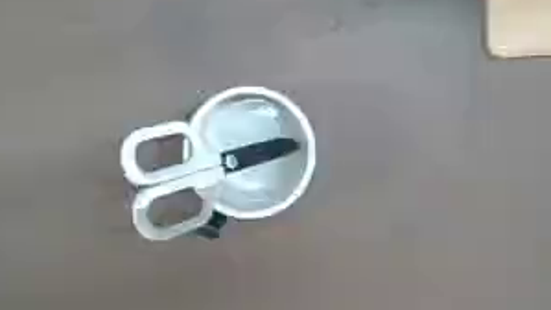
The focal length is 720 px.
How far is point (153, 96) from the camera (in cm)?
59.7
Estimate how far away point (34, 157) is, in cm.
60.8
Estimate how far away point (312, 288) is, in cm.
62.8
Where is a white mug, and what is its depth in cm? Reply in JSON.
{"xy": [247, 115], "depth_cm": 57.9}
